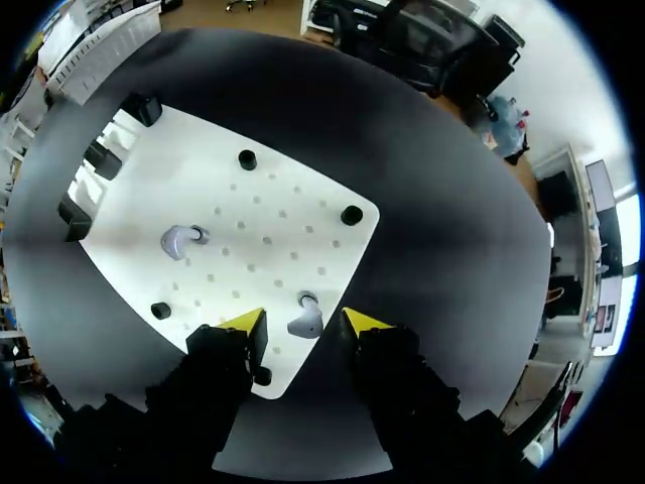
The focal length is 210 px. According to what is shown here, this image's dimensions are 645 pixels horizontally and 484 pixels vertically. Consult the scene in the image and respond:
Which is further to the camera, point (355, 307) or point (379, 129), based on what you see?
point (379, 129)

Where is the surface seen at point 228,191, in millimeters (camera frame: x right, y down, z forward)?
(-57, -31, 138)

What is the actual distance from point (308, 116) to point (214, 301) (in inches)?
6.42

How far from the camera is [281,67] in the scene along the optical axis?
0.175 metres

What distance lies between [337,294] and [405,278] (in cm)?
5.7

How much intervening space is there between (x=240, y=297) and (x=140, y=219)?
0.100 meters

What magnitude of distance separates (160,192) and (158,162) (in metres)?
0.028

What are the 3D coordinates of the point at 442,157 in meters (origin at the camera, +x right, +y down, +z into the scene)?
(0.135, -0.079, 0.177)

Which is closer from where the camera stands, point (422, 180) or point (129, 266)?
point (129, 266)

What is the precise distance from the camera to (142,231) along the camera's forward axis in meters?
0.124

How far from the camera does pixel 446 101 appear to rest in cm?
125.4

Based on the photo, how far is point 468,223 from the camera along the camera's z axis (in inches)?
6.59

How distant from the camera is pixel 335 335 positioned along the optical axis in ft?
0.441

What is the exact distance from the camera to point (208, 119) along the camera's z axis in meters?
0.153

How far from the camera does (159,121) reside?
140 mm

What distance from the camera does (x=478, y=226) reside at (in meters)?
0.169

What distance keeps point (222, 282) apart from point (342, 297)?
0.080 meters

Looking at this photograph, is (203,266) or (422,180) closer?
(203,266)

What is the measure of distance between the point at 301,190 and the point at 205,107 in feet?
0.421

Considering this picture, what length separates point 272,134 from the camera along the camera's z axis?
0.157m

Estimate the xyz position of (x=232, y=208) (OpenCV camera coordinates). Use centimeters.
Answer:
(-5.3, -1.8, 13.6)
